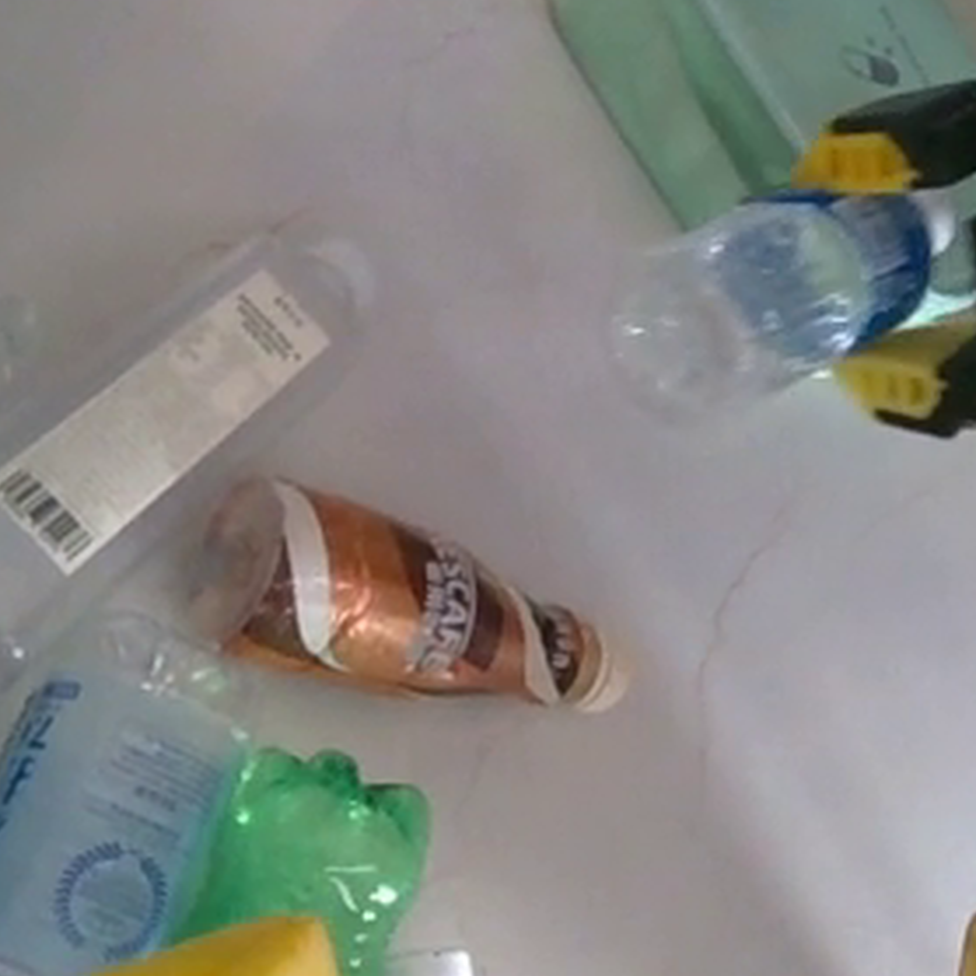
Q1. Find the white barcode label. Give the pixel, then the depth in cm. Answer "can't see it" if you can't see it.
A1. x=169, y=386, 40.9 cm

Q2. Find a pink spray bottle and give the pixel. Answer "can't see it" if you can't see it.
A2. can't see it

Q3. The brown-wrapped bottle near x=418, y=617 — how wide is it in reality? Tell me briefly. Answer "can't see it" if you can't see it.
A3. The width across the brown-wrapped bottle near x=418, y=617 works out to 5.0 cm.

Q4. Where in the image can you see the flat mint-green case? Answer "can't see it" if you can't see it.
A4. x=767, y=5

